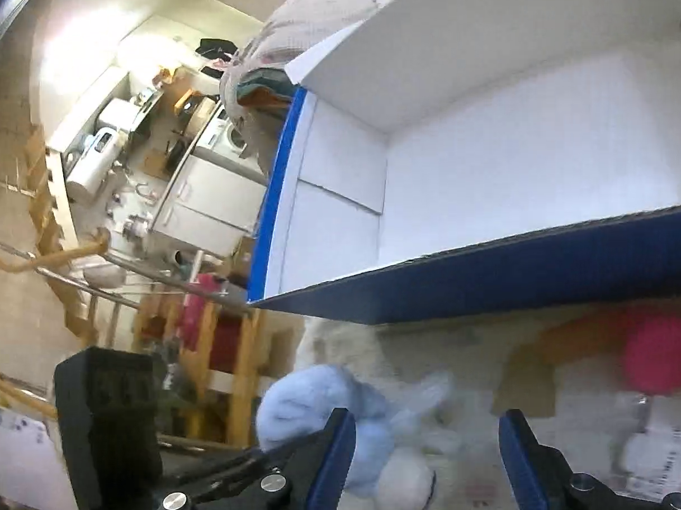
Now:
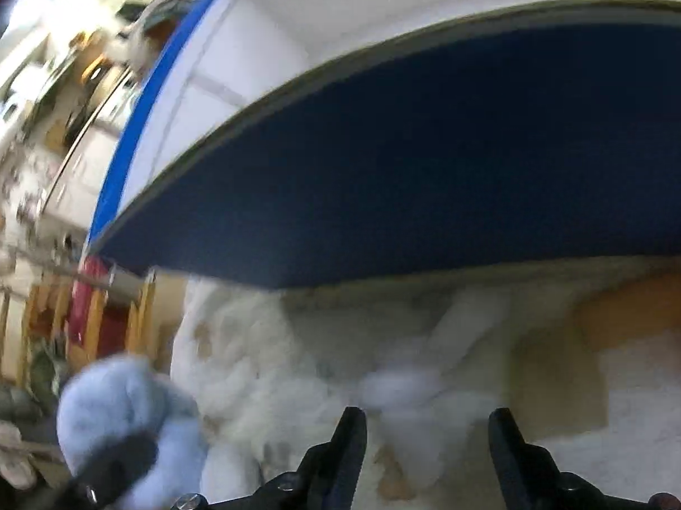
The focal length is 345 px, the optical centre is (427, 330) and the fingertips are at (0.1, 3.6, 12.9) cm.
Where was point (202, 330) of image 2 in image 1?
[319, 344]
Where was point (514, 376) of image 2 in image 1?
[503, 380]
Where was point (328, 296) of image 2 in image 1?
[402, 327]
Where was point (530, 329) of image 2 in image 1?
[515, 350]
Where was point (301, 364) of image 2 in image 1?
[384, 368]
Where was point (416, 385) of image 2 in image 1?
[450, 383]
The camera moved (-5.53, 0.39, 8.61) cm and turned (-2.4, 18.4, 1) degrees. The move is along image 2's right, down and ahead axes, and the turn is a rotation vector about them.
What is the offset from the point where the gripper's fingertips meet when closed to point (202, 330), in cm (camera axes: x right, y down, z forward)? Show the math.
Same point in image 1: (319, 344)
Lens distortion: too large to triangulate
Depth by eye ≈ 21.3 cm
Right of the camera ≈ -16.4 cm
Down from the camera ≈ 0.0 cm
From the fingertips = (right, down, depth) − fingertips = (-16.4, 0.0, 21.3) − (0.1, 3.6, 12.9) = (-16.5, -3.6, 8.4) cm
Between the fingers? no
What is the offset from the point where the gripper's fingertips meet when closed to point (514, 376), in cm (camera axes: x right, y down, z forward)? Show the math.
Same point in image 1: (503, 380)
Lens distortion: small
Corrected for the turn = (503, 380) rotated by (2.4, -18.4, -1) degrees = (391, 364)
Parallax in x = 391 − 514 = -123 px
Pixels from centre = 391 − 427 = -36 px
Depth = (focal length × move right − pixels from centre × move ahead) ÷ parallax = (345 × (-5.53) − (-36) × 8.61) ÷ (-123) = (-1907.85 − (-309.96)) ÷ (-123) = -1597.89 ÷ (-123) = 13.0 cm
Right of the camera = (x − centre x) × depth ÷ focal length = (514 − 427) × 13.0 ÷ 345 = 3.3 cm
Down from the camera = (y − centre y) × depth ÷ focal length = (376 − 330) × 13.0 ÷ 345 = 1.7 cm
From the fingertips = (right, down, depth) − fingertips = (3.3, 1.7, 13.0) − (0.1, 3.6, 12.9) = (3.2, -1.9, 0.1) cm
Between the fingers? no
